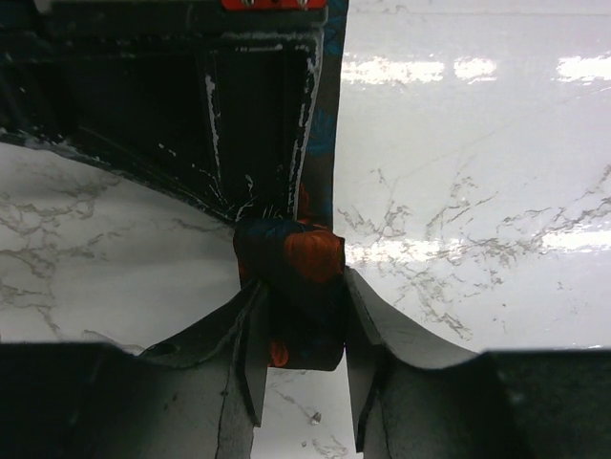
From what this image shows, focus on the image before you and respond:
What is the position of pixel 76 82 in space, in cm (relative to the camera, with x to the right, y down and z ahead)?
(-4.8, -3.1, 7.6)

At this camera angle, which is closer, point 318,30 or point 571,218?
point 318,30

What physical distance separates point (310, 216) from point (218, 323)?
66 mm

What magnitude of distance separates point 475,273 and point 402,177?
56mm

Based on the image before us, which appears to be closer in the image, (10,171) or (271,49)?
(271,49)

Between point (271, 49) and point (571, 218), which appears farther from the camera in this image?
point (571, 218)

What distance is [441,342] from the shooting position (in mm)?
80

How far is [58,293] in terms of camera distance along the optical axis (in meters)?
0.152

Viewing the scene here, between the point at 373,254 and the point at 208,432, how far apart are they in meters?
0.112

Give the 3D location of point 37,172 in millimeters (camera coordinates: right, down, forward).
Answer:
(-106, -23, 143)

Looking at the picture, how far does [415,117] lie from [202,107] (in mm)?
98

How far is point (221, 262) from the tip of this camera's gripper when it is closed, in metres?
0.037

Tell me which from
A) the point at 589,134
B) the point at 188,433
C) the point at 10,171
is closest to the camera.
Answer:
the point at 188,433

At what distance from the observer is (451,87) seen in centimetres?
15.3

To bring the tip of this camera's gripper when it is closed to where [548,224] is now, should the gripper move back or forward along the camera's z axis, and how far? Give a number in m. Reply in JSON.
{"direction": "forward", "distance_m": 0.019}

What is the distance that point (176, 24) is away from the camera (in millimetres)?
67

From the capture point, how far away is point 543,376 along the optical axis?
0.033 m

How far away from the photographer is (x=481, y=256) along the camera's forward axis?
0.168 meters

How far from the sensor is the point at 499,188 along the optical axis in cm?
16.3

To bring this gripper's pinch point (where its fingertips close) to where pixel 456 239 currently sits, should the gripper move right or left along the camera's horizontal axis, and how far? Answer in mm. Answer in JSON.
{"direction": "right", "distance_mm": 66}

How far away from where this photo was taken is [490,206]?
16.4 centimetres

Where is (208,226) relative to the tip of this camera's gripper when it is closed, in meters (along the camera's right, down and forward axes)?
(-0.040, -0.021, 0.004)

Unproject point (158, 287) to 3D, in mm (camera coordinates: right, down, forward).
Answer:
(-64, 23, 156)

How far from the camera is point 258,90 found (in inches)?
3.34

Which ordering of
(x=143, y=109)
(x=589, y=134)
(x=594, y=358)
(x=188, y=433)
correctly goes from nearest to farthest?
1. (x=594, y=358)
2. (x=188, y=433)
3. (x=143, y=109)
4. (x=589, y=134)

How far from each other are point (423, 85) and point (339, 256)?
0.082 m

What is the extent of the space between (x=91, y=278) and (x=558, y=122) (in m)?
0.208
